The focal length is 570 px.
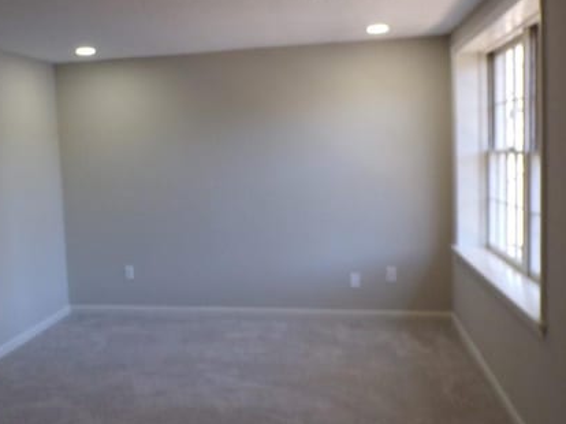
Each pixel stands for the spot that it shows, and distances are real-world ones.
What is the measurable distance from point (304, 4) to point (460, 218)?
2.11 m

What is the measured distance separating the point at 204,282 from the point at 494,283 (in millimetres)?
2554

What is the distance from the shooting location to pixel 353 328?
4.71m

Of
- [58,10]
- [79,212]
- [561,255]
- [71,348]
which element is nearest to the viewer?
[561,255]

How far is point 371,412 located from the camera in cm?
326

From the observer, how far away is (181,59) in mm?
4832

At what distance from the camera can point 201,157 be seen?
493 centimetres

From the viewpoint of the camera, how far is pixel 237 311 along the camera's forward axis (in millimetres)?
5068

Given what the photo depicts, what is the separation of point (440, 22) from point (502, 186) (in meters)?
1.20

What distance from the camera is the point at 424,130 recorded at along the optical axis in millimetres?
4717

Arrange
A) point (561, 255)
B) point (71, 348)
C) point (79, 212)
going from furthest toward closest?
1. point (79, 212)
2. point (71, 348)
3. point (561, 255)

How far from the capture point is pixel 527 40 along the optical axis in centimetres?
323

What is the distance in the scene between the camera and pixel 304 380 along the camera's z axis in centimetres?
369

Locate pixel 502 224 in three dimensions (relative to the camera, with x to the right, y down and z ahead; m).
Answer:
(1.49, 0.08, 4.10)

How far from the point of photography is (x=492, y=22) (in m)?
3.23

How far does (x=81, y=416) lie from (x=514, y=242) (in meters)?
2.83

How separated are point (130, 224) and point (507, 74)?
325 centimetres

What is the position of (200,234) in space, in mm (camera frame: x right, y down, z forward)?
(-736, 199, 5025)

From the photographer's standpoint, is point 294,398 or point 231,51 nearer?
point 294,398

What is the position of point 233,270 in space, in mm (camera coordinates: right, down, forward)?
(-445, 510, 5038)

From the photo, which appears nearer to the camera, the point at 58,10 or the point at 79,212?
the point at 58,10

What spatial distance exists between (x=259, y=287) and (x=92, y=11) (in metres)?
2.76

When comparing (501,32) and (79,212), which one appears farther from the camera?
(79,212)
